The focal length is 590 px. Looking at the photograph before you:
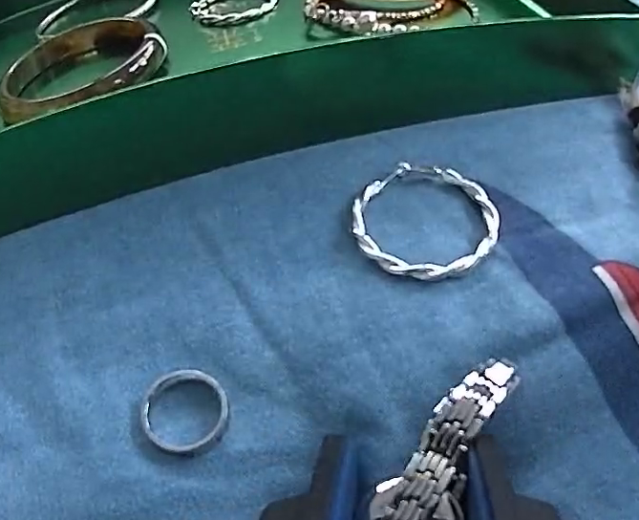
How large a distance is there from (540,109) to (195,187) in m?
0.122

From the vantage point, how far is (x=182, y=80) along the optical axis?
0.159m

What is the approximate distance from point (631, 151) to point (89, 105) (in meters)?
0.173

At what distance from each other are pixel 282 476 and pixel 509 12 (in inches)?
9.04

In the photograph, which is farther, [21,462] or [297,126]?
[297,126]

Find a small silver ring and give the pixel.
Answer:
[186,412]

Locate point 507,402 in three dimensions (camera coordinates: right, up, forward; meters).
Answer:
(0.042, -0.032, 0.124)

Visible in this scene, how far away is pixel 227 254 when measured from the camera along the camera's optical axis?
15.9cm

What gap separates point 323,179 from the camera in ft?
0.574

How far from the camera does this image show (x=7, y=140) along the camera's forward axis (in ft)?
0.502

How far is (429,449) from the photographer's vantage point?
4.52 inches

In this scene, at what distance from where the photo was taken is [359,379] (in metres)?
0.131

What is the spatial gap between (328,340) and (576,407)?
6.0 centimetres

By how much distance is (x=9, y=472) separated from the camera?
124mm

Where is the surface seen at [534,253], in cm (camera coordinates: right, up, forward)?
(5.7, 0.2, 15.0)

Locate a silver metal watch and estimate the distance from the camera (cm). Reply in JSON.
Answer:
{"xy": [430, 496], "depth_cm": 10.7}

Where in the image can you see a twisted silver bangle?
[425, 224]

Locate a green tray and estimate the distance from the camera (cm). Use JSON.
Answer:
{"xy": [267, 123], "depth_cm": 17.7}

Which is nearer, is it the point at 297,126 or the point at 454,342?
the point at 454,342

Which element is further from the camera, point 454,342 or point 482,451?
point 454,342

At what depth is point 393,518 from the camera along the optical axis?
107 mm
